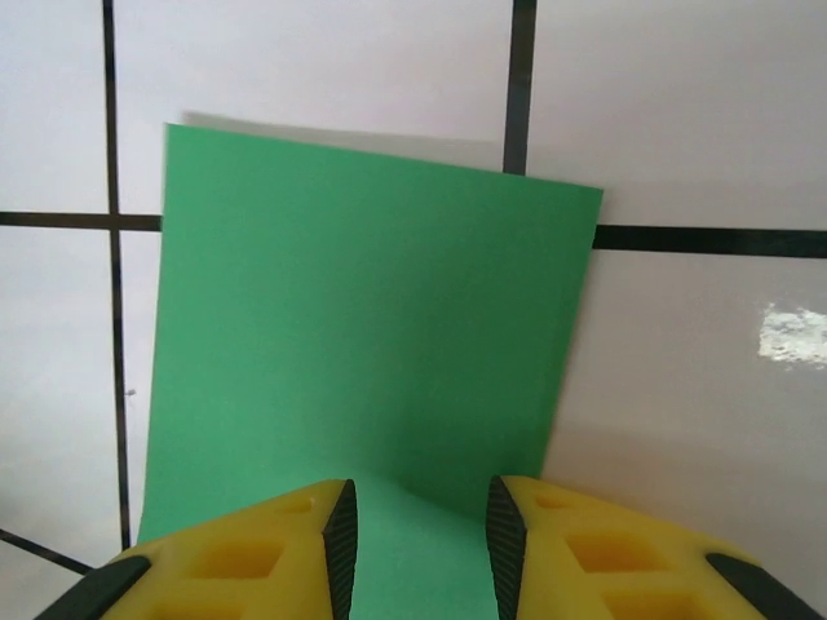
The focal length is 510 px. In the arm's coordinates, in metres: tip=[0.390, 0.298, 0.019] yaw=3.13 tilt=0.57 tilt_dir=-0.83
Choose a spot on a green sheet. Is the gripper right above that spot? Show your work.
Green sheet: pixel (366, 310)
Where the gripper would land: (437, 491)
Error right in the picture ≈ -0.013 m
Error up in the picture ≈ 0.035 m
Picture right, in the arm's axes = (cos(yaw), sin(yaw)) = (cos(3.13), sin(3.13)) = (-1.000, 0.012)
Picture up, in the arm's axes = (-sin(yaw), cos(yaw)) = (-0.012, -1.000)
Move = error right × picture right + error up × picture up = -0.013 × (-1.000, 0.012) + 0.035 × (-0.012, -1.000) = (0.013, -0.035) m
Target = tip + move = (0.390, 0.298) + (0.013, -0.035) = (0.403, 0.263) m
Distance to move = √(0.013² + (-0.035)²) = 0.037 m
Lined up (within 0.02 m)? 0.037 ≥ 0.02, so no
